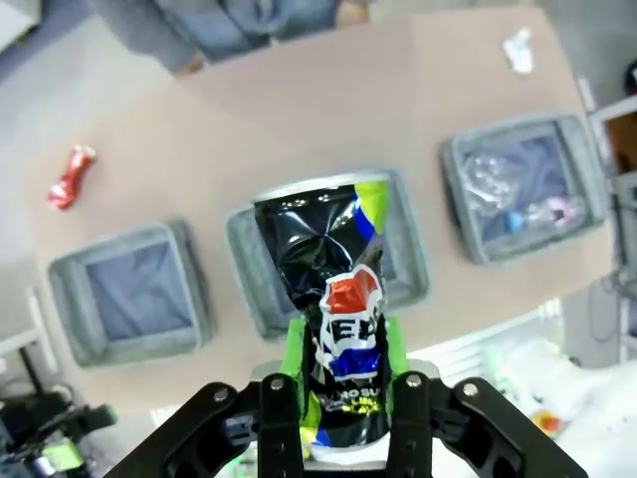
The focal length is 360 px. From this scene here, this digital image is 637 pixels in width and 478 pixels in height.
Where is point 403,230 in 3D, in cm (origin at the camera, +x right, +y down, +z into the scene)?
(14.3, -2.9, 58.6)

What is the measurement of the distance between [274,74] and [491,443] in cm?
63.7

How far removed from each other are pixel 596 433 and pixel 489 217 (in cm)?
42.6

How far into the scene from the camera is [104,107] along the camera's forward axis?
154.4cm

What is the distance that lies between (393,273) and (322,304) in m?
0.51

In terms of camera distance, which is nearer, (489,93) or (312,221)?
(312,221)

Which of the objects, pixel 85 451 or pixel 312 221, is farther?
pixel 85 451

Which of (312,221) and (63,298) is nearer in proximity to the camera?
(312,221)

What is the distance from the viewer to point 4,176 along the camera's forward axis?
61.64 inches

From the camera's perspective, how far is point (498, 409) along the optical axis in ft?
0.28

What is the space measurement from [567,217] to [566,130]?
0.533 ft

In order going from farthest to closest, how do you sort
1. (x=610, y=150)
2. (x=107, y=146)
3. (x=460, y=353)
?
(x=610, y=150)
(x=460, y=353)
(x=107, y=146)

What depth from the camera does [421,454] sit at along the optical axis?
0.07 metres

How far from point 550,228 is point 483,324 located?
217mm

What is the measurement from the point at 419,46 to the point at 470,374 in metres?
0.72

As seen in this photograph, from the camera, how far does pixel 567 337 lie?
1.53m

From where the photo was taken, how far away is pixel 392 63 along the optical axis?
58.4cm

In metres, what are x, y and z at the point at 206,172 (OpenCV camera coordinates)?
(-0.191, -0.131, 0.611)

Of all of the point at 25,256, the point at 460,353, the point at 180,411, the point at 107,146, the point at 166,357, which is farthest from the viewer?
the point at 25,256

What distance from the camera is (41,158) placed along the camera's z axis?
0.62 m

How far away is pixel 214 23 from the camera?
545 mm

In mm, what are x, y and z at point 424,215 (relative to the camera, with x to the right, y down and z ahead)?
(186, -56, 607)

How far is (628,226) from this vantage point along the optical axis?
1.34 metres
